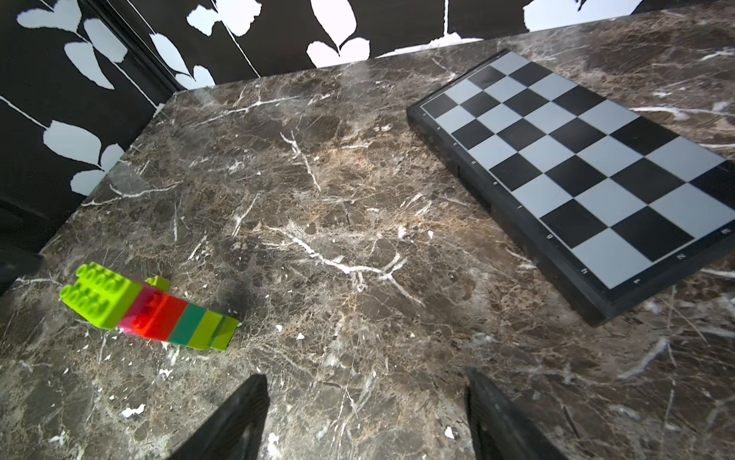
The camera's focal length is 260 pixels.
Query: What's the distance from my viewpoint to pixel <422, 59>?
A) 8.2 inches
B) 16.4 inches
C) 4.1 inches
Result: B
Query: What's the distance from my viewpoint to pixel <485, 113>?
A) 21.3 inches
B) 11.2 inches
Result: B
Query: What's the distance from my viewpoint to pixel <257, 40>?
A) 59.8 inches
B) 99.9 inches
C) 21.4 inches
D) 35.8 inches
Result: C
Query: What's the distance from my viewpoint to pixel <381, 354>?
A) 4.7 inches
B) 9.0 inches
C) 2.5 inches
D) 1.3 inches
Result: B
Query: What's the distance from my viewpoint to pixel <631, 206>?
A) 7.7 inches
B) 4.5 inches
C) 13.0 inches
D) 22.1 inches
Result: A
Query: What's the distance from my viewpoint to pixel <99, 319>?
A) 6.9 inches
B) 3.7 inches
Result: A
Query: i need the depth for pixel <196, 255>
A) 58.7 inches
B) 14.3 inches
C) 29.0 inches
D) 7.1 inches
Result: B
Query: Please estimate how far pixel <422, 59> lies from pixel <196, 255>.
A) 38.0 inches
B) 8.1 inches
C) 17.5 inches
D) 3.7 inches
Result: C
